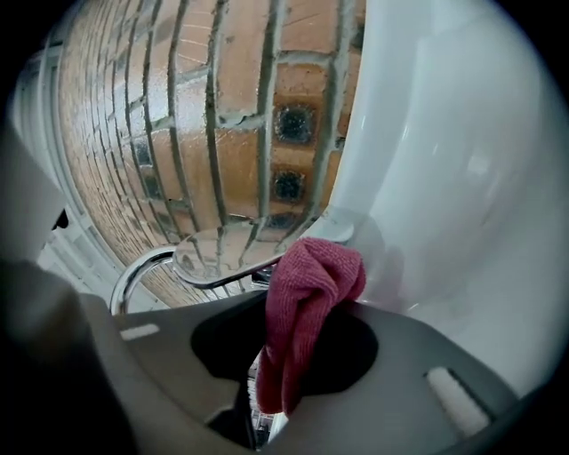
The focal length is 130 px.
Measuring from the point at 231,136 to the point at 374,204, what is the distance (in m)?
0.152

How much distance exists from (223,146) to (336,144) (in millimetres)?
118

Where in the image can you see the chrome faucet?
(226,259)

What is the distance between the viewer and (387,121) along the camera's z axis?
0.227ft

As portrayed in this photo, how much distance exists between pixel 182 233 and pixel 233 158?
0.659ft

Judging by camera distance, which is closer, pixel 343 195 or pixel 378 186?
pixel 378 186

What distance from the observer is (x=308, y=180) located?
138 mm

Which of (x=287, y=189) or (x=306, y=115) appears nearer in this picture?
(x=306, y=115)

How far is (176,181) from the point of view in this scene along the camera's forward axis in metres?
0.164

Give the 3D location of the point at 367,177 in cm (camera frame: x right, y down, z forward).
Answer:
(6.8, -4.0, 9.8)

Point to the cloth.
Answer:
[306,299]

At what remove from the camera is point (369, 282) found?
0.339 ft

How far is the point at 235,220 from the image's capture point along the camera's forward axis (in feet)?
0.620

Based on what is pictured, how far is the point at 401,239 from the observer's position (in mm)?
72

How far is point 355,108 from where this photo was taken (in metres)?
0.086

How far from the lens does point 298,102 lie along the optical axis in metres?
0.095

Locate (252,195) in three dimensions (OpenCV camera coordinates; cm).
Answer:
(-4.1, -3.7, 15.9)

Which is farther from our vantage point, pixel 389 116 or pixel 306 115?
pixel 306 115

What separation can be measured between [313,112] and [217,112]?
0.097 m
